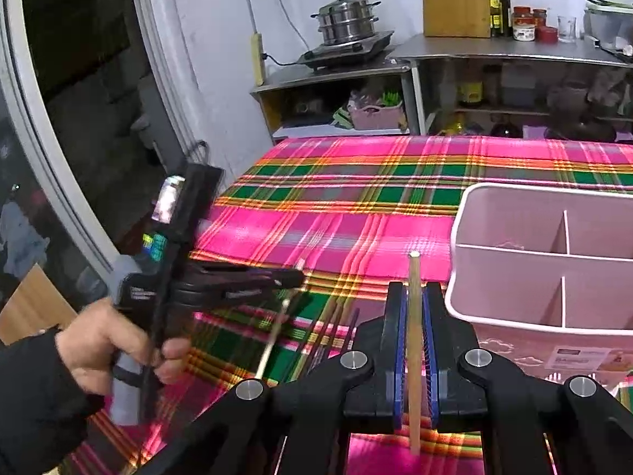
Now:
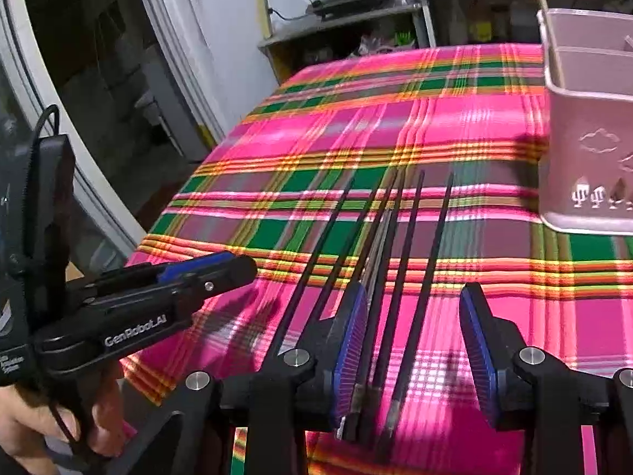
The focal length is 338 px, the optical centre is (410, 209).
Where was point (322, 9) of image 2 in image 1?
[314, 61]
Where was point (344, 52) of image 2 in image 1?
[334, 105]
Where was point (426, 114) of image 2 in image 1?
[375, 235]
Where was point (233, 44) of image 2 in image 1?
[225, 88]
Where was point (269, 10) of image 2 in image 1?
[263, 55]
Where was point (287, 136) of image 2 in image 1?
[251, 235]
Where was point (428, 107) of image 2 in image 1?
[379, 227]
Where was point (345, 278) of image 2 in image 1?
hidden
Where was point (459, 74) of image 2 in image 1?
[419, 181]
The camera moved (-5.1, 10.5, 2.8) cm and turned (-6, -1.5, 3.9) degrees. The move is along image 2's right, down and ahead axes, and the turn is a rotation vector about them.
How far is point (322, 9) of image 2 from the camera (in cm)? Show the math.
In image 1: (314, 61)
Lens distortion: too large to triangulate
Estimated depth ≈ 116.6 cm
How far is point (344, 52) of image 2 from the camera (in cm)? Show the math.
In image 1: (334, 105)
Lens distortion: too large to triangulate
Estimated depth ≈ 140.7 cm
